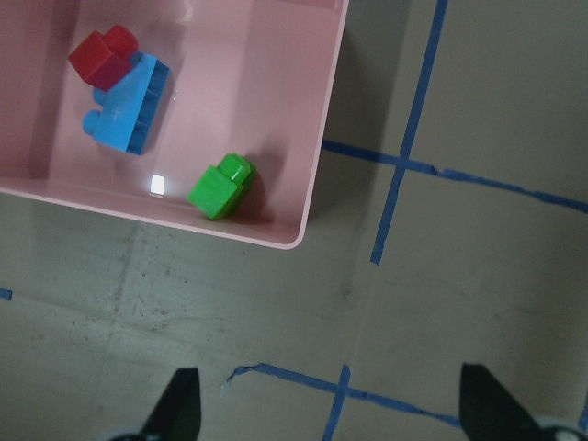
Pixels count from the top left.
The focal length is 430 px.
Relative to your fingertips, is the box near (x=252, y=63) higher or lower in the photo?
higher
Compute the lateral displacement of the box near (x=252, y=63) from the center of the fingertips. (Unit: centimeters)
left by 5.8 cm
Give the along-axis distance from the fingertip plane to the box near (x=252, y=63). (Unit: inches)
approximately 11.2 in
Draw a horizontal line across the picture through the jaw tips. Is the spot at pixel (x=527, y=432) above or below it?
below
